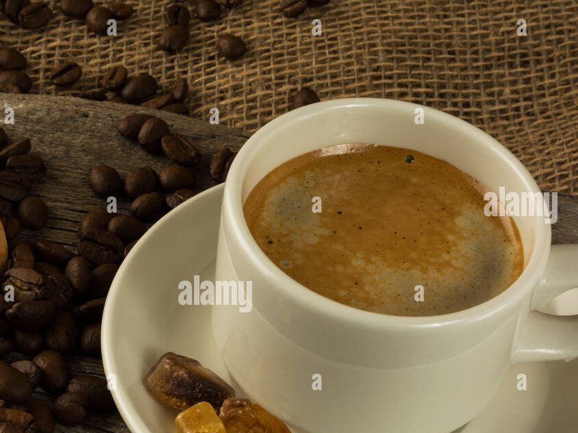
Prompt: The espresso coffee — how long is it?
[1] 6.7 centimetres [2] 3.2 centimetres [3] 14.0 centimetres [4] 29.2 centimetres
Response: 1

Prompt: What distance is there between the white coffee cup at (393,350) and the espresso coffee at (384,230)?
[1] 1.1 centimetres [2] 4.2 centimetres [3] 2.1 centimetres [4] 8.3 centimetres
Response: 2

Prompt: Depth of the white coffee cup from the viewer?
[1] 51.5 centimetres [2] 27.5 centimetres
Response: 2

